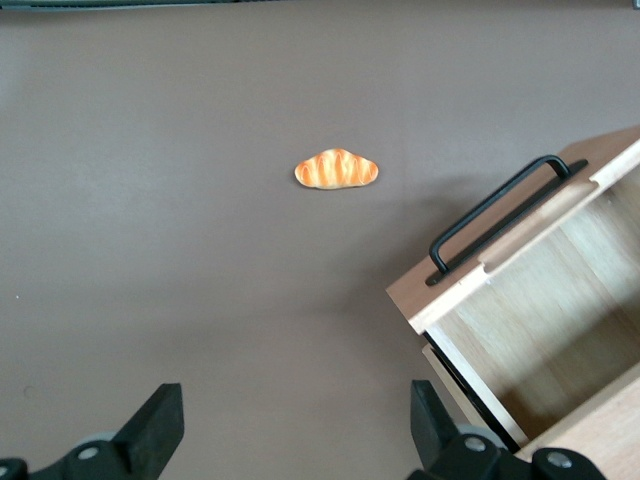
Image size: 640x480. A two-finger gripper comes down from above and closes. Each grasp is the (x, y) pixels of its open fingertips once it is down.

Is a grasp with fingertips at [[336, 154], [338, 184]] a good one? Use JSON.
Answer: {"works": false, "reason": "too_narrow"}

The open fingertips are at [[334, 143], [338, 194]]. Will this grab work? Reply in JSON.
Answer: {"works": true}

